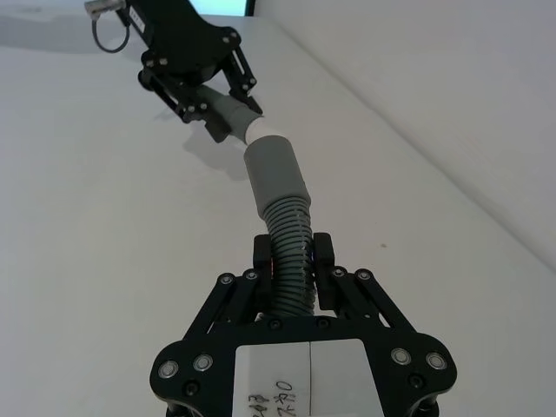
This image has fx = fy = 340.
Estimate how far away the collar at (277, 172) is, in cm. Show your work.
True span ≈ 2.7 cm
Opposite edges: (250, 182), (298, 166)
Span in pixels = √((298 − 250)² + (182 − 166)²) = 51 px
Distance = focal length × true span / span in pixels = 340 × 2.7 / 51 = 18.0 cm
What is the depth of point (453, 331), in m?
0.277
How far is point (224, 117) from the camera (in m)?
0.239
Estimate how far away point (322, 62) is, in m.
0.575
